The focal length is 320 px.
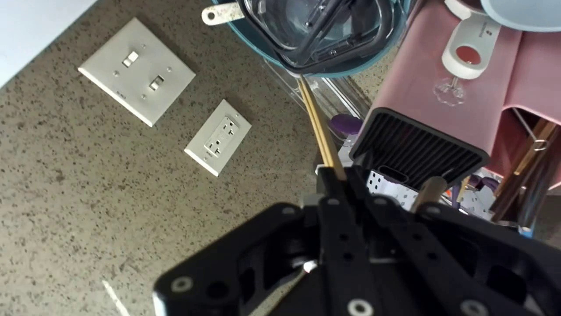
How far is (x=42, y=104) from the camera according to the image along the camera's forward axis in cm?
39.9

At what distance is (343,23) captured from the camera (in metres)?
0.36

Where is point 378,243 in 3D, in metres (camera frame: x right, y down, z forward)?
(0.034, 0.030, 0.114)

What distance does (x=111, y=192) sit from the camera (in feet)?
1.44

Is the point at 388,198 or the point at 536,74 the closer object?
the point at 388,198

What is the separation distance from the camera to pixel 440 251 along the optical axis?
92 mm

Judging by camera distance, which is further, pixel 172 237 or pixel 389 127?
pixel 172 237

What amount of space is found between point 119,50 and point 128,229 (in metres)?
0.25

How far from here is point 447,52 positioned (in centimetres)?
27.3

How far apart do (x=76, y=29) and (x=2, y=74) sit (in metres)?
0.10

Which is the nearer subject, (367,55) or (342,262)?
(342,262)

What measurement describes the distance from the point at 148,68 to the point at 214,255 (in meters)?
0.45

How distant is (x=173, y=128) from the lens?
494 mm

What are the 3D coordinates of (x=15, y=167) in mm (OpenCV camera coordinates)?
(-316, 10, 380)

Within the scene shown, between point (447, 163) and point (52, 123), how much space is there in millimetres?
451

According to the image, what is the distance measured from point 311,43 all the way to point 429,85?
0.542 ft

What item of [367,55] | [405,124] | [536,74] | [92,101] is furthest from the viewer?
[92,101]

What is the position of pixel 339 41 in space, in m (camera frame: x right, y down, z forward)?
(0.066, -0.137, 0.375)

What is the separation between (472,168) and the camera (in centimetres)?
26.4

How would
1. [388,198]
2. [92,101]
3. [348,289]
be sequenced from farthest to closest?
[92,101]
[388,198]
[348,289]

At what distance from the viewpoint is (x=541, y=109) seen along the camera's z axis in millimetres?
266

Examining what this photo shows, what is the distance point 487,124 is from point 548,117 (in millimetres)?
53

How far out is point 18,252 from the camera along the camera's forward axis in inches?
14.89
